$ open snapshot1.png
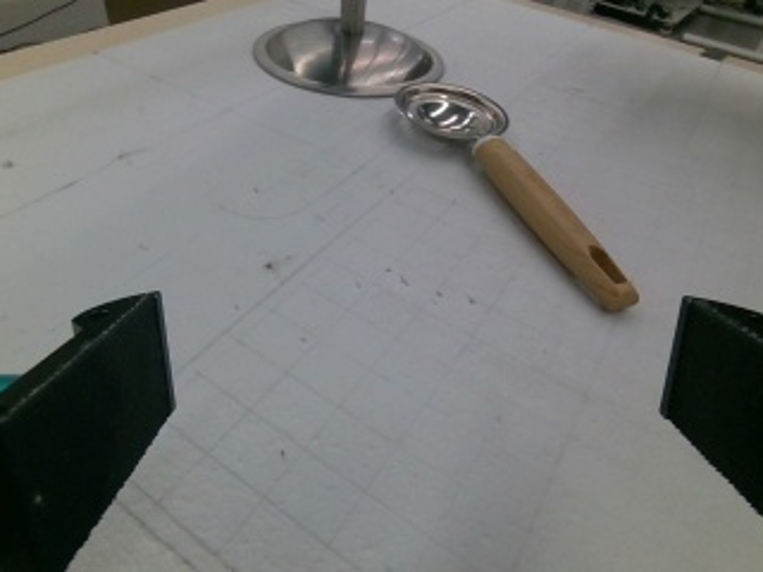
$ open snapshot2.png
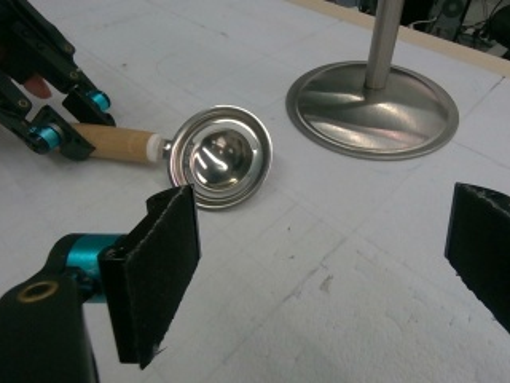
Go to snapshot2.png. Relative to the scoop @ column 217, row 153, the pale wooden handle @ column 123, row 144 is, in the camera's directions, 67mm left, 7mm up and 4mm forward.
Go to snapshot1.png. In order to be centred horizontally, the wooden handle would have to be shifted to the left.
